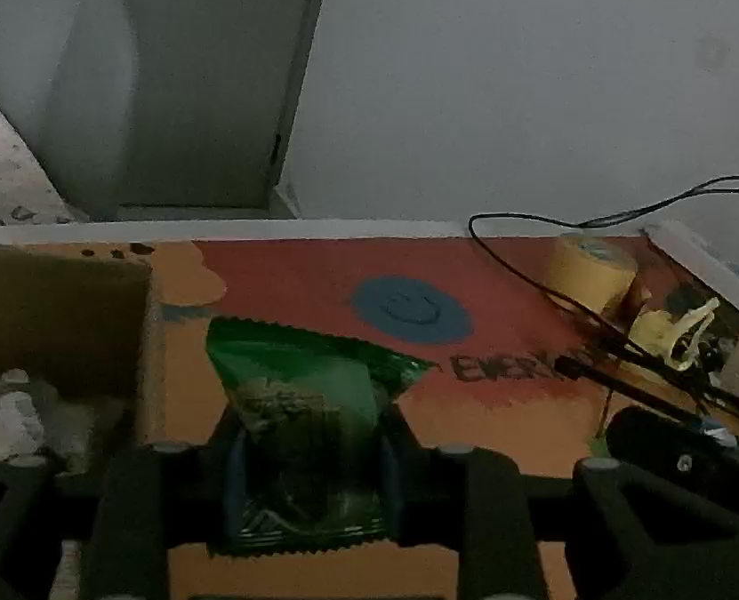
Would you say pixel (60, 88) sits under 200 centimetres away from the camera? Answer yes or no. yes
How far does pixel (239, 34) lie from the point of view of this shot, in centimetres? 189.3 centimetres
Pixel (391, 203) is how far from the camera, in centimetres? 165.0 centimetres
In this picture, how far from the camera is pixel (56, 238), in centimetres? 47.3 centimetres
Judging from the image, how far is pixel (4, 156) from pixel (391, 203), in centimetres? 98.8 centimetres
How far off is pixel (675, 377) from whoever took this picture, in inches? 20.0 inches
